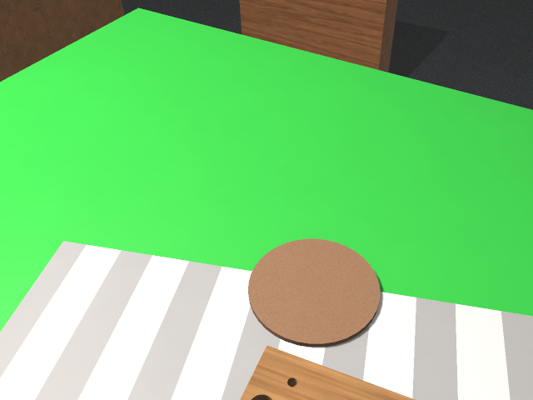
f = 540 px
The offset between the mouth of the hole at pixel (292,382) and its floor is 0.5 centimeters.
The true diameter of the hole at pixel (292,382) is 0.5 centimeters.
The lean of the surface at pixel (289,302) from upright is 90 degrees.
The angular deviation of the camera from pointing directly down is 48 degrees.
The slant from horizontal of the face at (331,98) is 0 degrees.
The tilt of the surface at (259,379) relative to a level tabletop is 0 degrees.
